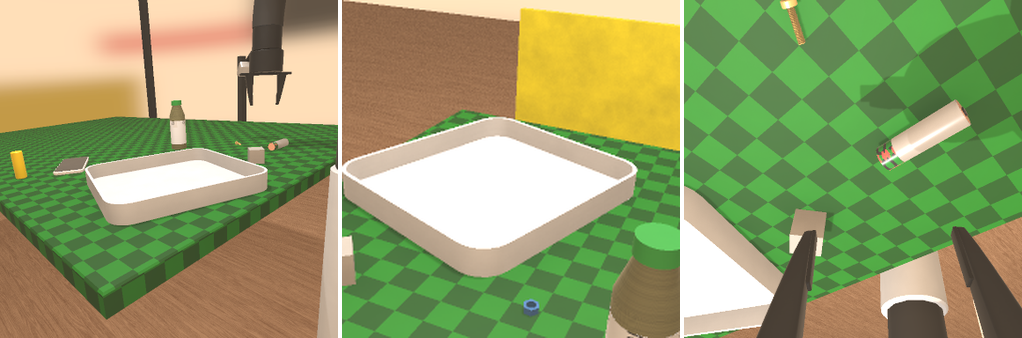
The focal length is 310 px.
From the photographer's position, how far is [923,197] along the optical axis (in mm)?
291

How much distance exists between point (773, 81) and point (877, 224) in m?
0.178

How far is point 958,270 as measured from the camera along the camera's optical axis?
1.551 meters

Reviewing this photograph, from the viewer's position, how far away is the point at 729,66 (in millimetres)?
212

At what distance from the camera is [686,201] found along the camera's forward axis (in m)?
0.287

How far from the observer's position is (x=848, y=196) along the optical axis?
0.966ft

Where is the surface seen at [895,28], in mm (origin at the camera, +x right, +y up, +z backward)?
(27, 88, -191)

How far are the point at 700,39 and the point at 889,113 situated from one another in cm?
13.7

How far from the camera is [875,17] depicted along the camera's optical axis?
18.7 centimetres

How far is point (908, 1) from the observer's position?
18.0cm

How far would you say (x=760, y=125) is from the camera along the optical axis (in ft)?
0.799

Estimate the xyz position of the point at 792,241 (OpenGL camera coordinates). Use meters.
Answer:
(-0.058, -0.070, -0.294)

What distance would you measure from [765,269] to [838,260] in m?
0.088

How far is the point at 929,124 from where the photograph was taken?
218mm

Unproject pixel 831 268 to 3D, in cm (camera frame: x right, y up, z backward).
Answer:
(-2.6, -12.5, -38.4)
